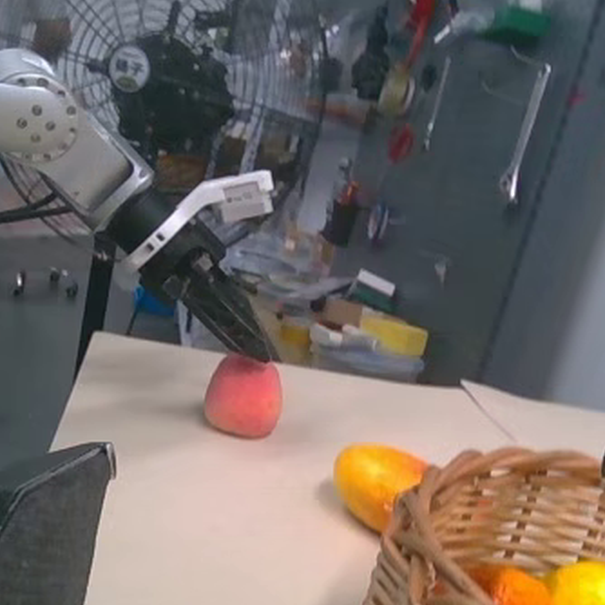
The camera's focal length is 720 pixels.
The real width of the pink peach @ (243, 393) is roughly 5.4 cm.
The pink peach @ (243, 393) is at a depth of 51.3 cm.
